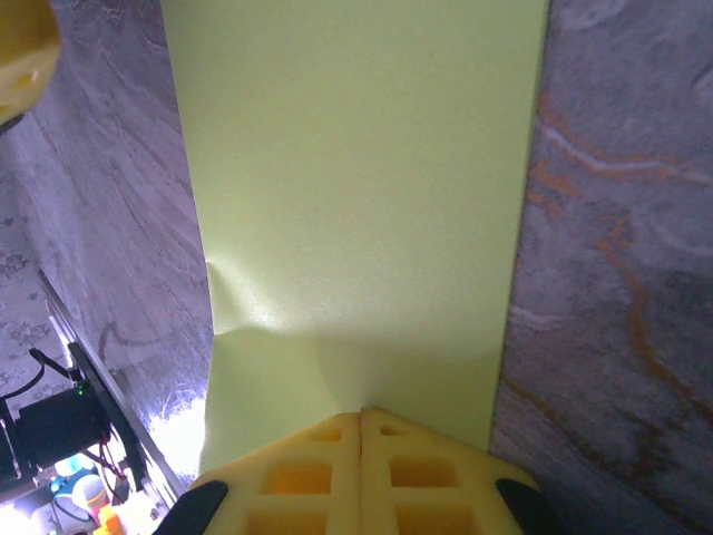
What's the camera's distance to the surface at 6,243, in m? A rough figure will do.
0.60 m
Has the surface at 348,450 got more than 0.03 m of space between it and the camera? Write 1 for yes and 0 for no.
1
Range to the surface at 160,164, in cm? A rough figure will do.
14 cm
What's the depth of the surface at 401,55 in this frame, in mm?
62 mm
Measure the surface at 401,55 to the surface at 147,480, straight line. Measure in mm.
432 mm
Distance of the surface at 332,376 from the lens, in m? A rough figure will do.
0.10 m
